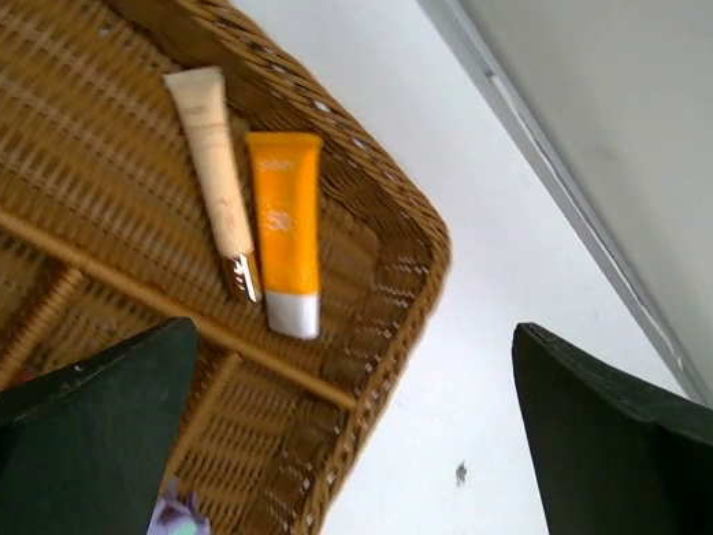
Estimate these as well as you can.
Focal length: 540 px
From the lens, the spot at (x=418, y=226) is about 32 cm away.
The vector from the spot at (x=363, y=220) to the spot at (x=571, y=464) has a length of 26 cm.
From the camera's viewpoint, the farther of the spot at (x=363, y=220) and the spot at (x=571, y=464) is the spot at (x=363, y=220).
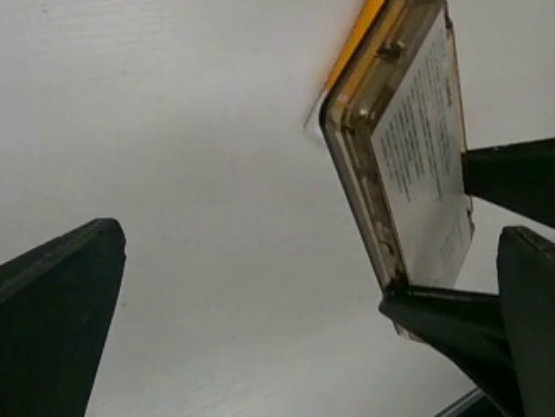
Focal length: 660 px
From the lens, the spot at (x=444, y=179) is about 20 cm away.
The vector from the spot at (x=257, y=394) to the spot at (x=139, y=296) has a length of 11 cm.
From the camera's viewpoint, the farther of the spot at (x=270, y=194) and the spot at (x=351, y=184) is the spot at (x=270, y=194).
